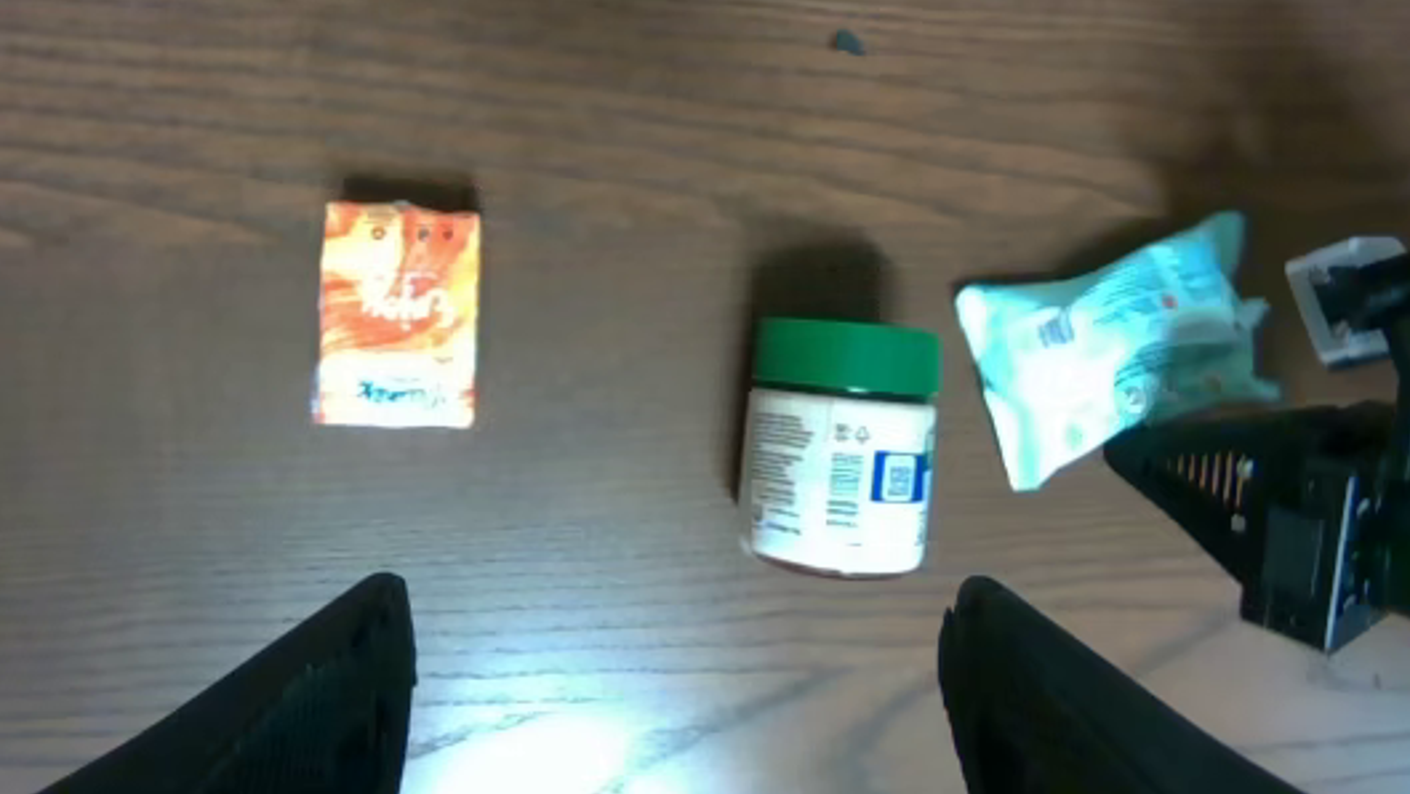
the orange packet longest dimension	7 cm
grip width for the orange packet	5 cm
dist the jar at (840,419) to the orange packet at (395,355)	15 cm
width of the jar in scene	6 cm
the orange packet distance to camera	29 cm
